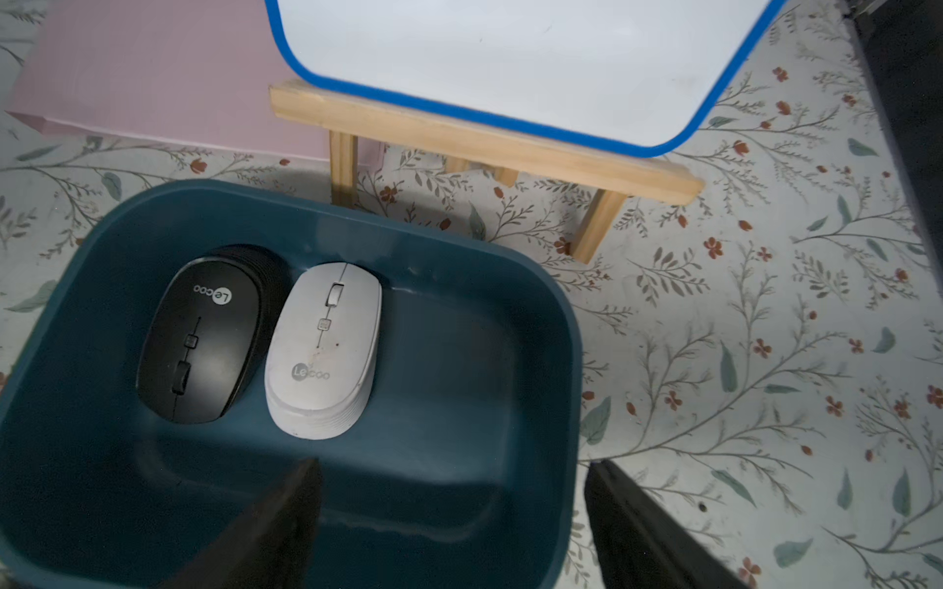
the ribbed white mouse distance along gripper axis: 8.9 centimeters.
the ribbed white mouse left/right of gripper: Left.
